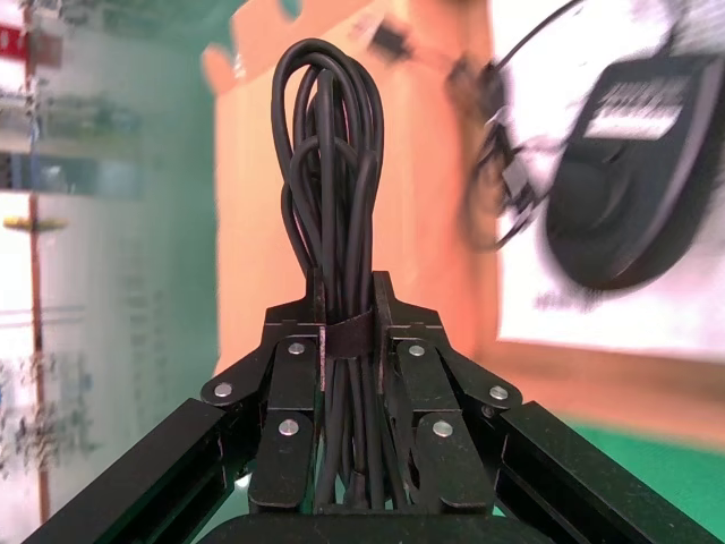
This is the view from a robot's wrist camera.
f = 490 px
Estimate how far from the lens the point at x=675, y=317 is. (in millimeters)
approximately 215 millimeters
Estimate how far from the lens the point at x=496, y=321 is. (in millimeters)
approximately 275 millimeters
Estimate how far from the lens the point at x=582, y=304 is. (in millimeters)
approximately 243 millimeters
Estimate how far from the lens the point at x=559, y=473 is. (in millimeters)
approximately 92 millimeters
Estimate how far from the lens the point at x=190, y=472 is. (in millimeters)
approximately 91 millimeters
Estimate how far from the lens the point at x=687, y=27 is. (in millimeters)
approximately 207 millimeters
